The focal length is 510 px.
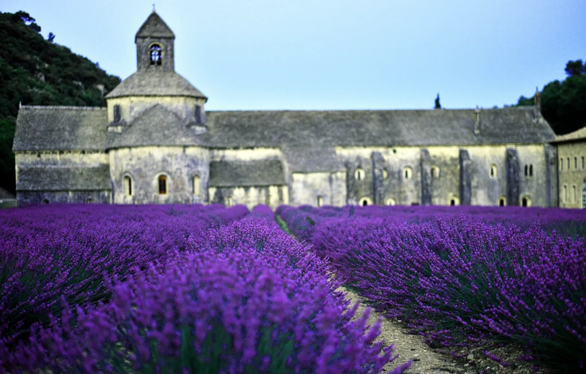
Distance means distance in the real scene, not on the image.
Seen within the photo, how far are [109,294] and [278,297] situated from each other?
151 inches

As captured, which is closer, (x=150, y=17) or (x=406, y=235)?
(x=406, y=235)

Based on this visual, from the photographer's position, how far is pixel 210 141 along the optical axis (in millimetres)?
37469

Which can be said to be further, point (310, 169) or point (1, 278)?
point (310, 169)

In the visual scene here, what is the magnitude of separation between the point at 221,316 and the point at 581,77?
6017cm

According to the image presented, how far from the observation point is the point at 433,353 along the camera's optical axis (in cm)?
511

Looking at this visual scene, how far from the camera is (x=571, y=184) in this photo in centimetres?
3800

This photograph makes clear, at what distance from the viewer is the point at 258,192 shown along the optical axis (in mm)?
35562

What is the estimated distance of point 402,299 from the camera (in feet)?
20.6

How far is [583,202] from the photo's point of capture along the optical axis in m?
36.7

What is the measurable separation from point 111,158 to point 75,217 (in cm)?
2436

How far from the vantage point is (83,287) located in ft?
17.6

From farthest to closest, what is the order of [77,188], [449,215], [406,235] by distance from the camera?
[77,188]
[449,215]
[406,235]

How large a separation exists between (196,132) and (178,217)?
25.4 metres

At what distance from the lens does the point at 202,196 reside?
34.4 metres

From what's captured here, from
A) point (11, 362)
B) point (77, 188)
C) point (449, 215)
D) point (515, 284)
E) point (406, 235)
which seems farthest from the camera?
point (77, 188)

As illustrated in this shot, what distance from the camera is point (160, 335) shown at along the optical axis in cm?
233

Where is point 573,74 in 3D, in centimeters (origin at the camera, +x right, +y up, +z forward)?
(3877, 1556, 7125)

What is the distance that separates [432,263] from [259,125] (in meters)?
34.8

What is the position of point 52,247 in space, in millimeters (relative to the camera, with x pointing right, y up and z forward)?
(-2794, -698, 5980)

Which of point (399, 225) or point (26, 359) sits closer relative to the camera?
point (26, 359)

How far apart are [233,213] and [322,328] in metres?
18.1

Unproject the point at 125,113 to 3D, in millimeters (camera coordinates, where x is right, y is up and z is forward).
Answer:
(-11773, 5182, 36188)
